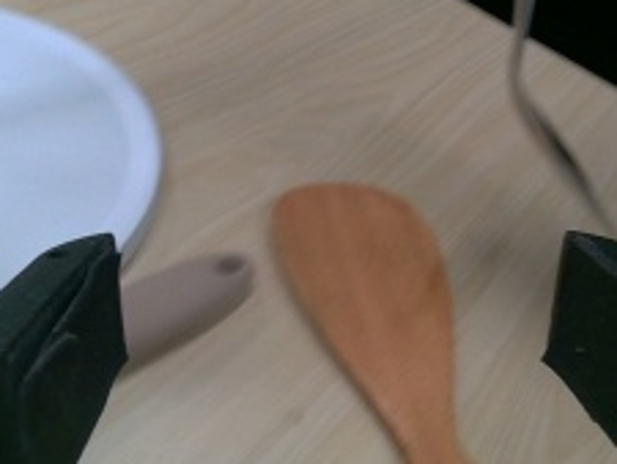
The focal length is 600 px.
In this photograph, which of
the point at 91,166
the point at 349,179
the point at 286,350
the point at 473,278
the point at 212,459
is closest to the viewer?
the point at 212,459

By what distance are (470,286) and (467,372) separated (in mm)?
46

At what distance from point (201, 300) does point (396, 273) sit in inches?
3.33

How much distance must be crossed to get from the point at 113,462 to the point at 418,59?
325mm

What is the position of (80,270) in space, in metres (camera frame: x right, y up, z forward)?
(-0.031, -0.005, 0.080)

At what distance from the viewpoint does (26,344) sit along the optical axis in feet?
0.210

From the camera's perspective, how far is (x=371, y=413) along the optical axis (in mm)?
210

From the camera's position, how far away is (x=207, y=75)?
0.325 metres

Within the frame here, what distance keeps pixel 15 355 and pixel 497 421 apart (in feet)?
0.647

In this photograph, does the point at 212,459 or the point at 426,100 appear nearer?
the point at 212,459

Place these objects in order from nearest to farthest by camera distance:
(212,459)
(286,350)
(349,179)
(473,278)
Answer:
(212,459) < (286,350) < (473,278) < (349,179)

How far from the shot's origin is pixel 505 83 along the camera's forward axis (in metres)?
0.417

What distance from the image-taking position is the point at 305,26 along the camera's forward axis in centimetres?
39.6

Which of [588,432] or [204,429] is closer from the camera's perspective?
[204,429]

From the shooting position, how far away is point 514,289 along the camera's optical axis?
0.894 feet

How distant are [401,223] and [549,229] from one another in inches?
3.65

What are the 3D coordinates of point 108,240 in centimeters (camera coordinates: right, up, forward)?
(-3.0, -0.1, 8.9)

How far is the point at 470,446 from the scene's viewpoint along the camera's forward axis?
0.211 metres

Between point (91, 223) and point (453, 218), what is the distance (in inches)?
6.77

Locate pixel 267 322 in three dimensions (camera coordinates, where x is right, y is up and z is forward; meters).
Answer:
(-0.016, -0.034, 0.225)

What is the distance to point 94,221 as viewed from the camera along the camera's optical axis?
220mm

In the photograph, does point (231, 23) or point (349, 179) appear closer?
point (349, 179)

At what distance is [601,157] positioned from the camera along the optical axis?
14.85 inches
